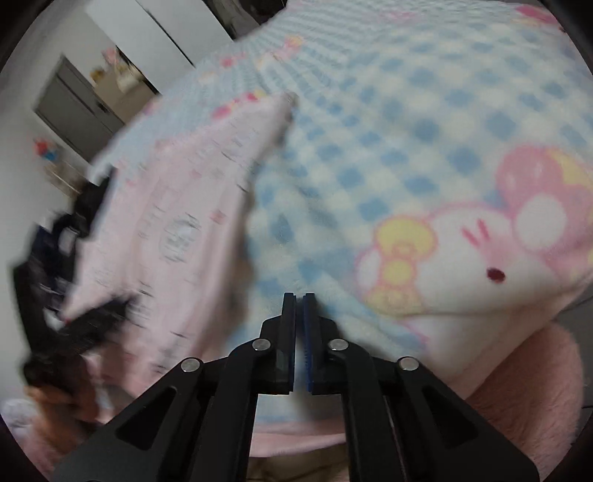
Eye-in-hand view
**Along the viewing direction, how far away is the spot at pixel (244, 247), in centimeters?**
About 13.9 cm.

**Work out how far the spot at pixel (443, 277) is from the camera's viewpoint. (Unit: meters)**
Around 0.078 m.

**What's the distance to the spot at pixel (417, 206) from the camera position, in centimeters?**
Depth: 9.7 cm.

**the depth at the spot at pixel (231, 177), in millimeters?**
The spot at pixel (231, 177) sits about 176 mm away.

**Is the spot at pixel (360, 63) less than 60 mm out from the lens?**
No

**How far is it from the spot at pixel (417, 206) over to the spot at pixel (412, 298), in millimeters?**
I get 44 mm.

